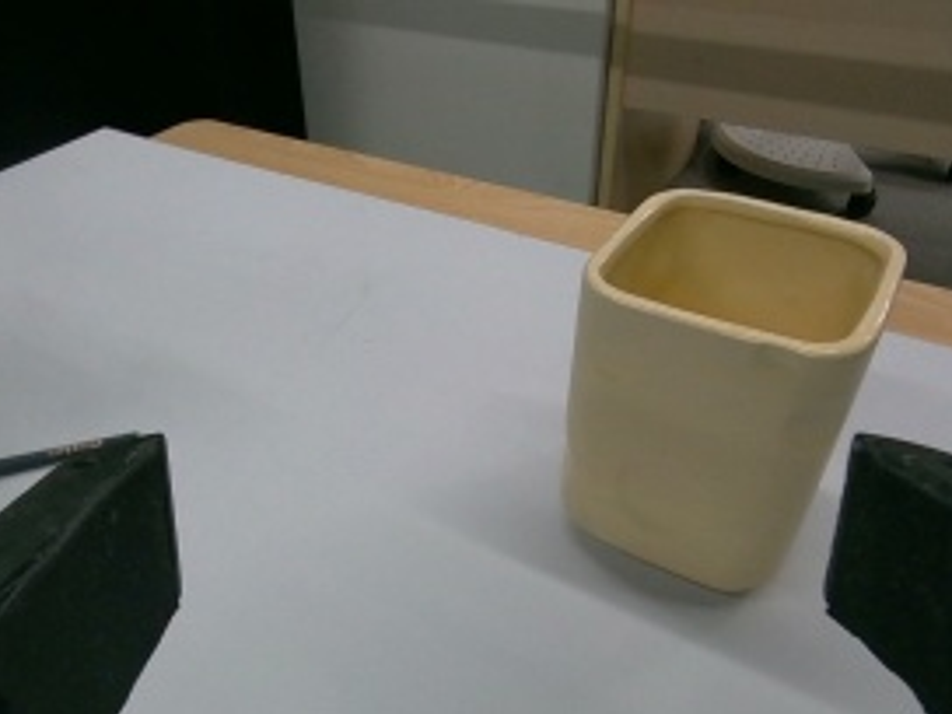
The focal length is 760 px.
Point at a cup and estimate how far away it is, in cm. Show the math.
Pixel: (740, 288)
Edge pixels: (630, 551), (773, 205)
Size in the image = √((773 − 630)² + (551 − 205)²) = 374 px
True size ≈ 12.7 cm
Distance = focal length × true size / size in the image = 760 × 12.7 / 374 = 25.8 cm
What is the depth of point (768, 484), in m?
0.223
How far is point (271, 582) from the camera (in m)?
0.279
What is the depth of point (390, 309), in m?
0.414
